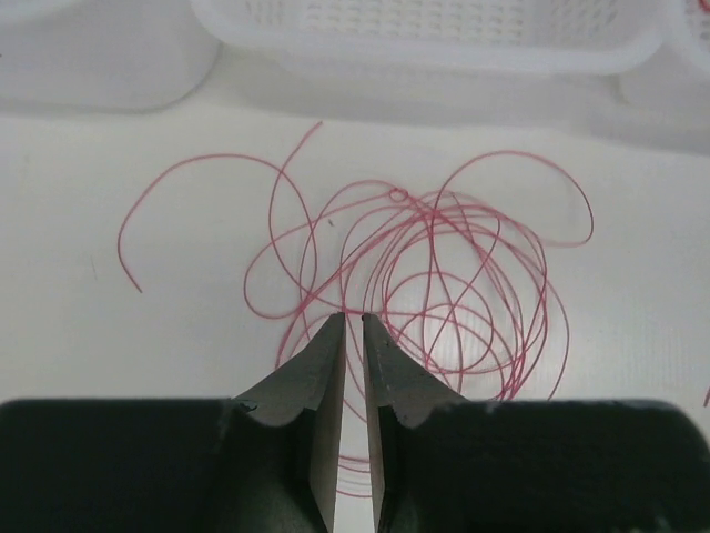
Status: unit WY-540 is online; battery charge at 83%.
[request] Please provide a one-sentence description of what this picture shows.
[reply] A loosely tangled length of thin red wire or thread lies on a white surface in front of white plastic containers, with two dark gripper fingers extending from the bottom of the view.
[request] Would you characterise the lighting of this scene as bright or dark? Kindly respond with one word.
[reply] Bright
[request] Report the depth value at the red coil located at (396, 195).
[reply] 33.0 centimetres.
[request] Depth of the surface at (145, 194) from the viewer?
[reply] 33.6 centimetres.
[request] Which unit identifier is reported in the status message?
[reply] Unit WY-540
[request] I need to know if the surface at (347, 313) is closer than 25 centimetres to the camera.
[reply] No.
